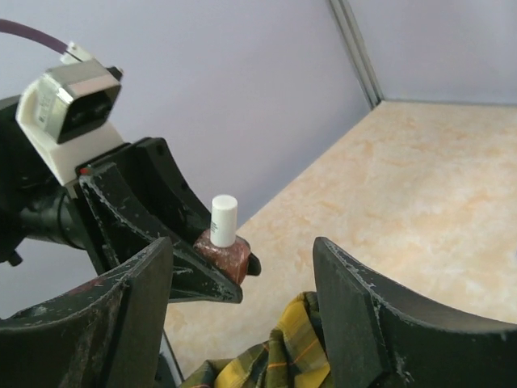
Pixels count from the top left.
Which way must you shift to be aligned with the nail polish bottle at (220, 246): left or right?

Compared with the jaws, the nail polish bottle at (220, 246) is off to the left.

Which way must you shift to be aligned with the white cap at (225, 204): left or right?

Compared with the jaws, the white cap at (225, 204) is off to the left.

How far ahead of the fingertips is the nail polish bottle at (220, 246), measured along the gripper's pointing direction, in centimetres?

The remaining forward travel before the fingers are even with the nail polish bottle at (220, 246) is 4.1 cm.

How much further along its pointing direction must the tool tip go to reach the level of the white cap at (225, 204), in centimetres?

The remaining forward travel before the fingers are even with the white cap at (225, 204) is 5.2 cm.

